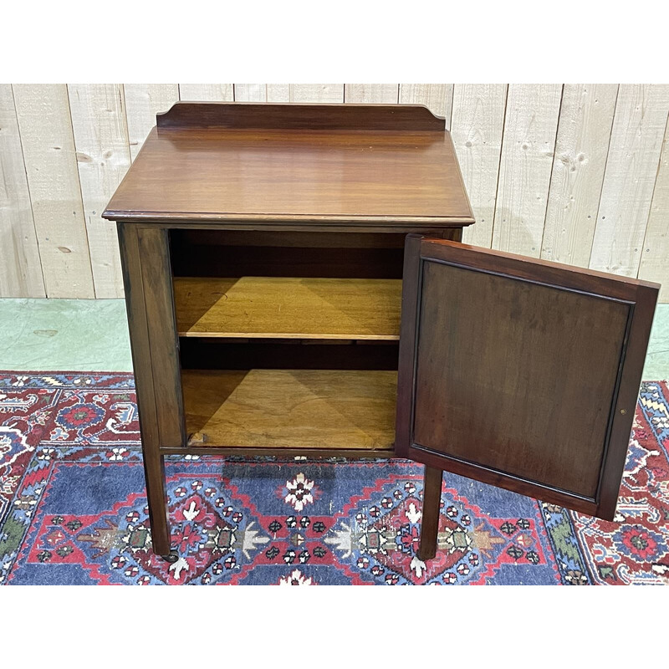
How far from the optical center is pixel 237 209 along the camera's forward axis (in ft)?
5.60

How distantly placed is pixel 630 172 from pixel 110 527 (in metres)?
1.97

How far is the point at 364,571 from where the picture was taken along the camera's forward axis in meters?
2.13

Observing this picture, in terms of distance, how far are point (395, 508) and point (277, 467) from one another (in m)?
0.37

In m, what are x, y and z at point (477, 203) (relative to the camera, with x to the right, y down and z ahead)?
(0.48, -0.44, 2.91)

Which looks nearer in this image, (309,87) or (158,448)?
(158,448)

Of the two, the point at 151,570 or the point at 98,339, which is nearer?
the point at 151,570

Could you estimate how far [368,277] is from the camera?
7.10 feet

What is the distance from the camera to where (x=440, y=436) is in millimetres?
1844

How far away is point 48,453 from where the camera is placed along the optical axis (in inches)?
97.8

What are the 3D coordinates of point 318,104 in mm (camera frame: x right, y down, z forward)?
(-41, -579, 2172)

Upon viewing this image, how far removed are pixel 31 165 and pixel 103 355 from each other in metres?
0.68

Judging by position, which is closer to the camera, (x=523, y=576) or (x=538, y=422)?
(x=538, y=422)

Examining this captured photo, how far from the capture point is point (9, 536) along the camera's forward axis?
2.22 m

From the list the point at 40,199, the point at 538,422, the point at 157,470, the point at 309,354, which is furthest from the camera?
the point at 40,199

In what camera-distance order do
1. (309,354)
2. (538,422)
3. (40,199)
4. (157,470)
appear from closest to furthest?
(538,422) → (157,470) → (309,354) → (40,199)

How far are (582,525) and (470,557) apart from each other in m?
0.32

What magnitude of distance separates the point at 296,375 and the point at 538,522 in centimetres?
75

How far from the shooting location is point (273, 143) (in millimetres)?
2100

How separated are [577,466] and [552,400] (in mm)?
157

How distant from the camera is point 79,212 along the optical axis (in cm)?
295

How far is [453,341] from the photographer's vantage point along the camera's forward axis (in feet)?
5.58

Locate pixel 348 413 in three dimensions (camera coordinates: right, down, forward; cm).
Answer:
(3, 19, 211)
